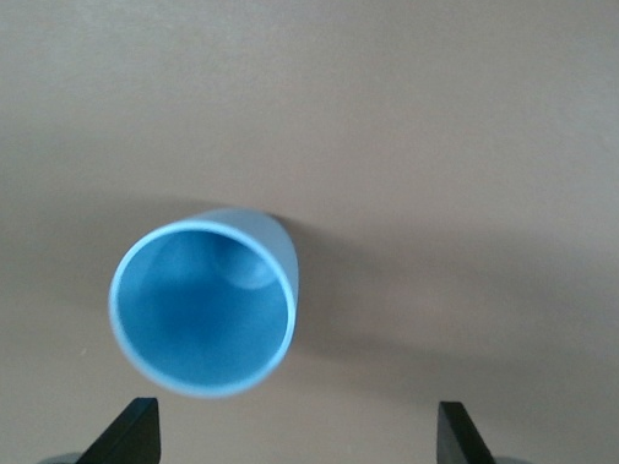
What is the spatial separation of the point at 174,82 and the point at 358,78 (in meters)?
0.108

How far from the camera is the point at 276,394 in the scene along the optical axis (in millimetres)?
323

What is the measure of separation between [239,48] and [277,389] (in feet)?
0.718

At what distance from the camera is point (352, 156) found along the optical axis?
0.284m

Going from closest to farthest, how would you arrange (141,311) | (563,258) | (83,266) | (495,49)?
(141,311), (495,49), (563,258), (83,266)

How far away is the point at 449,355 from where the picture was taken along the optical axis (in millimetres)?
307

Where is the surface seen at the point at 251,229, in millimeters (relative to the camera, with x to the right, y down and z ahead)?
(-27, -1, 224)

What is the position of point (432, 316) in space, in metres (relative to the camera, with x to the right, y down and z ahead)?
(0.079, 0.055, 0.302)

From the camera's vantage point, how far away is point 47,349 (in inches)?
12.92

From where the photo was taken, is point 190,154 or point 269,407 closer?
point 190,154

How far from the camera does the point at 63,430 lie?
0.341 metres

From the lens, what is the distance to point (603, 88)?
0.265m

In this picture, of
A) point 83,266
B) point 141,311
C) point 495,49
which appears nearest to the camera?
point 141,311

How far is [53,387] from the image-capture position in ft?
1.097

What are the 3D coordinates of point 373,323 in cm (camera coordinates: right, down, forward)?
(4.2, 6.0, 30.6)

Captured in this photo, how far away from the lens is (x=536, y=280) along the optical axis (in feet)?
0.957

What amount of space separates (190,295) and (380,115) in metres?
0.152

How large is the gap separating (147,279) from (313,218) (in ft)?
0.345

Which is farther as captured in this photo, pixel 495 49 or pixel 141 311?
pixel 495 49

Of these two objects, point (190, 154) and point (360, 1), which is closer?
point (360, 1)

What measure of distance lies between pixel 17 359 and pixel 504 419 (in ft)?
1.101

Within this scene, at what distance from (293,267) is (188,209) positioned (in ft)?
0.291

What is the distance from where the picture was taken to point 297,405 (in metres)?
0.324
